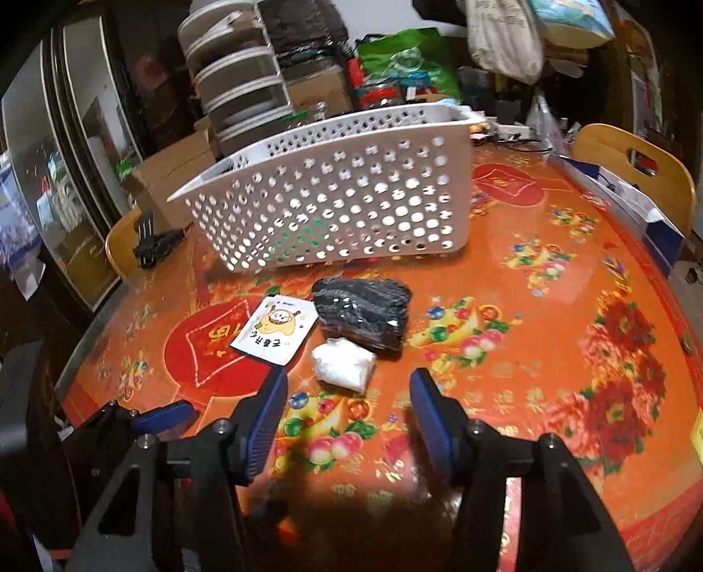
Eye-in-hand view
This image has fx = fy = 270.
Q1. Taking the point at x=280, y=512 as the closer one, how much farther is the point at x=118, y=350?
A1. 0.158 m

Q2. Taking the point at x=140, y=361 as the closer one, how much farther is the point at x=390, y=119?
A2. 0.053 m

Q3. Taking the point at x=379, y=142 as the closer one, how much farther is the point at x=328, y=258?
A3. 0.100 m

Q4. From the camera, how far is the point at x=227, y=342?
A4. 0.235 m

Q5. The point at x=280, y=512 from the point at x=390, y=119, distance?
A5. 0.426 m

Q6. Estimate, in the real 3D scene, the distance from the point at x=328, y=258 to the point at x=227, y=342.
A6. 0.125 m

